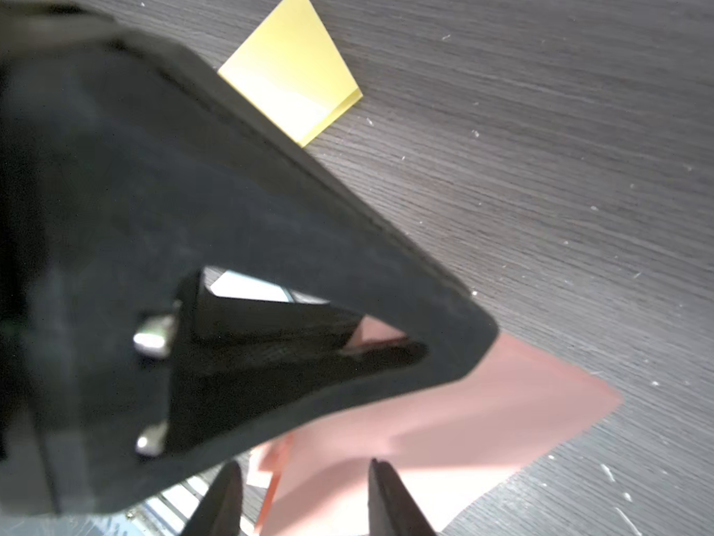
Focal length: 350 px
how far away is the spot at pixel 536,482 from the camera in this shot
(in meters) Number only.
=> 0.211
how far away is the spot at pixel 327,70 from the camera in this shot
(in meters) Number only.
=> 0.217
how far away is the spot at pixel 657,108 from the camera in this shot
(in meters) Number only.
=> 0.186
